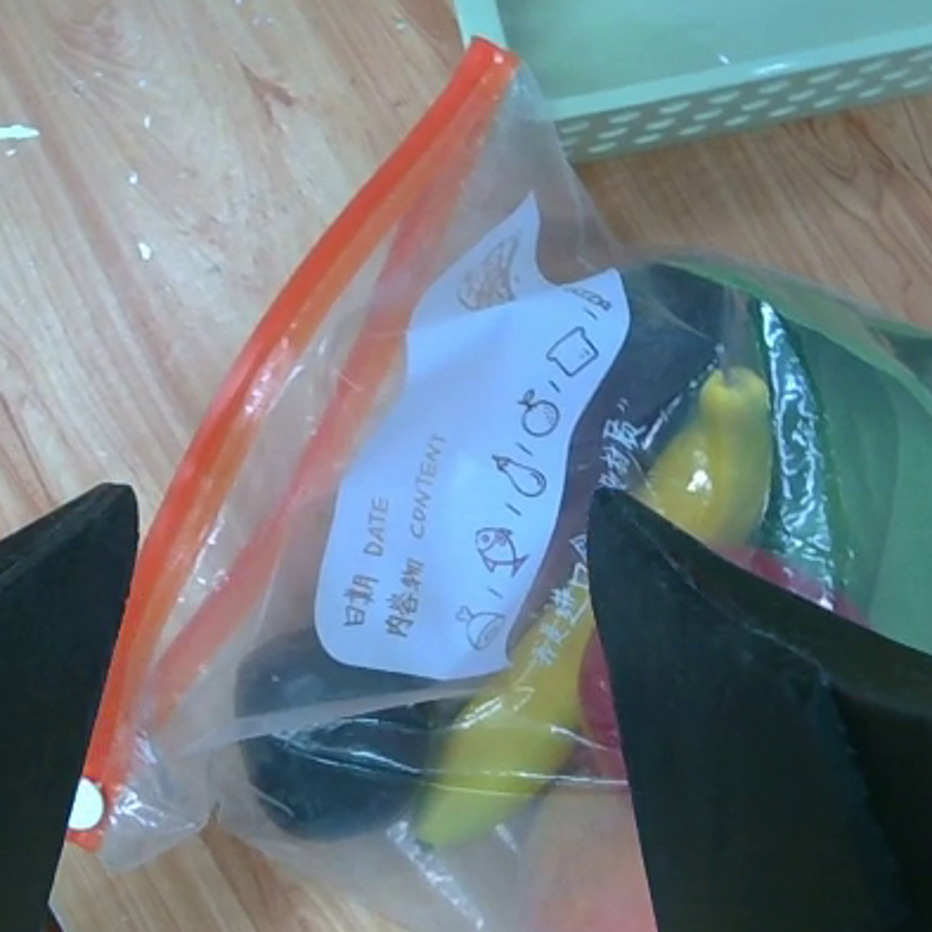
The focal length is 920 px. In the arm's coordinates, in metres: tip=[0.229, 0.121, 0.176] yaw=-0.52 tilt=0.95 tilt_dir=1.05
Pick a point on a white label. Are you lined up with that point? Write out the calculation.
White label: at (448, 502)
Going straight down, the gripper lands at: (369, 500)
Gap right in the image ≈ 0.018 m
Gap up in the image ≈ -0.001 m
Image right, in the arm's axes = (cos(yaw), sin(yaw)) = (cos(-0.52), sin(-0.52)) = (0.868, -0.497)
Image up, in the arm's axes = (-sin(yaw), cos(yaw)) = (0.497, 0.868)
Move = gap right · image right + gap up · image up = 0.018 · (0.868, -0.497) + (-0.001) · (0.497, 0.868) = (0.015, -0.010) m
Goal = tip + move = (0.229, 0.121) + (0.015, -0.010) = (0.244, 0.111) m
Distance to move = √(0.015² + (-0.010)²) = 0.018 m
Lined up (within 0.02 m)? 0.018 < 0.02, so yes
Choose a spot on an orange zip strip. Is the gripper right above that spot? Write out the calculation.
Orange zip strip: at (438, 154)
Going straight down, the gripper lands at: (369, 500)
Gap right in the image ≈ 0.015 m
Gap up in the image ≈ 0.078 m
Image right, in the arm's axes = (cos(yaw), sin(yaw)) = (cos(-0.52), sin(-0.52)) = (0.868, -0.497)
Image up, in the arm's axes = (-sin(yaw), cos(yaw)) = (0.497, 0.868)
Move = gap right · image right + gap up · image up = 0.015 · (0.868, -0.497) + 0.078 · (0.497, 0.868) = (0.052, 0.060) m
Goal = tip + move = (0.229, 0.121) + (0.052, 0.060) = (0.281, 0.181) m
Distance to move = √(0.052² + 0.060²) = 0.079 m
Lined up (within 0.02 m)? 0.079 ≥ 0.02, so no
